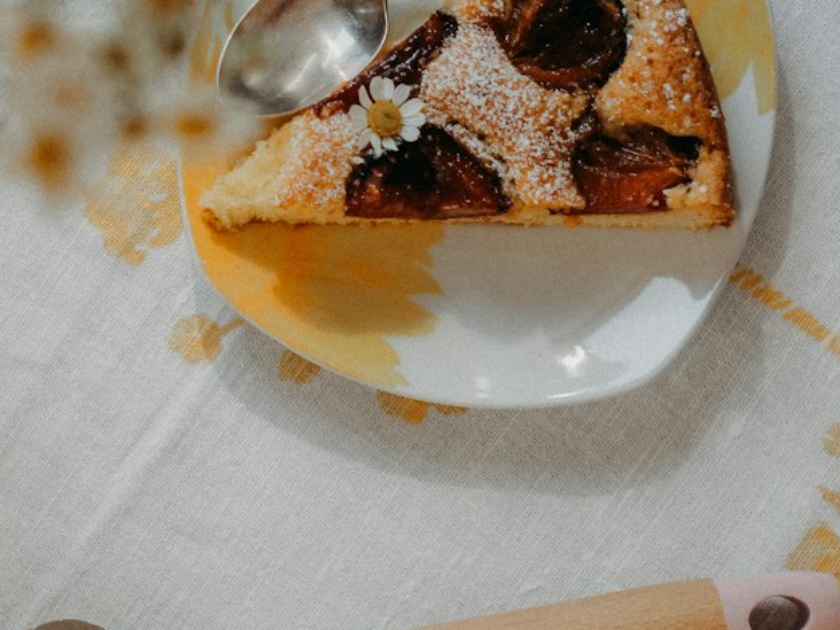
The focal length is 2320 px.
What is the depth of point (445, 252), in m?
0.639
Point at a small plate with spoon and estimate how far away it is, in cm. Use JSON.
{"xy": [472, 267], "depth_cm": 63.8}
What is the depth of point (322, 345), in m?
0.623
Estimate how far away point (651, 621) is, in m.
0.609
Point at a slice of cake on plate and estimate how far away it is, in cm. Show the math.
Pixel: (516, 102)
Endpoints: (204, 199), (701, 50)
Apparent span = √((701 − 204)² + (199 − 50)²) = 519 px
Actual span ≈ 14.0 cm
Distance = focal length × actual span / apparent span = 2320 × 14.0 / 519 = 62.6 cm
